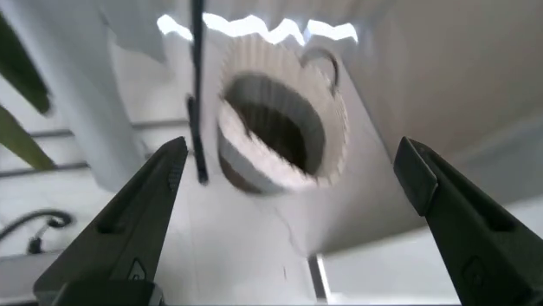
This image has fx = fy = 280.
Range to the surface at (216,37)?
(A) 143.5 cm
(B) 207.0 cm
A
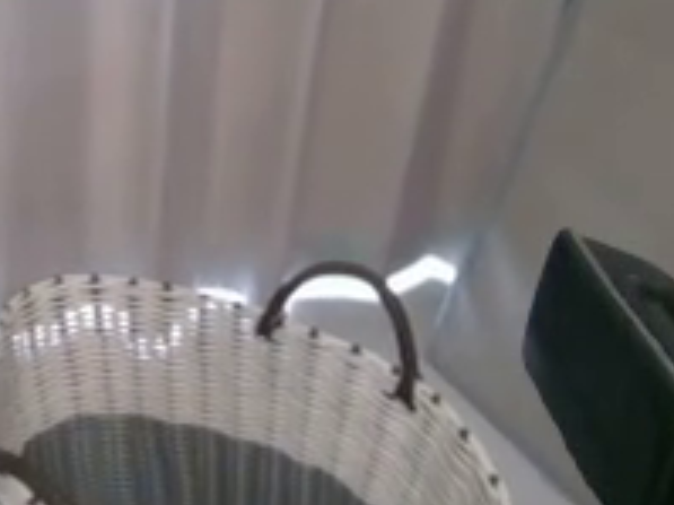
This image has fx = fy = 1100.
Range to the surface at (330,103)?
(A) 93.9 cm
(B) 165.6 cm
B
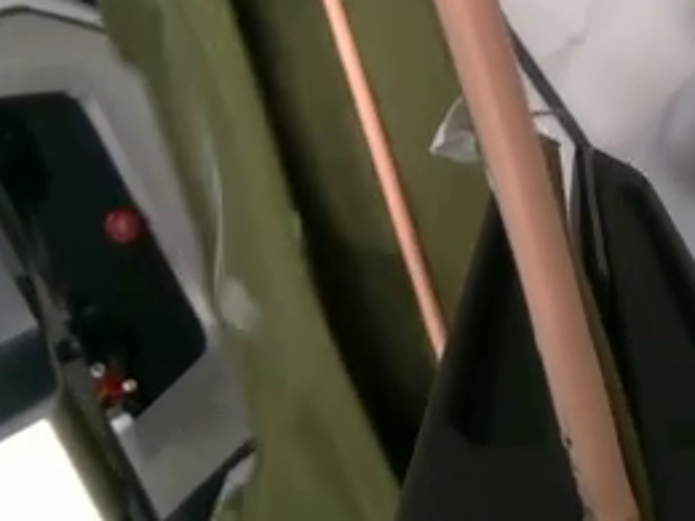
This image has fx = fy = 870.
Range to the surface at (616,68)?
(A) 51.6 cm
(B) 33.9 cm
(C) 118.9 cm
(D) 78.3 cm
C
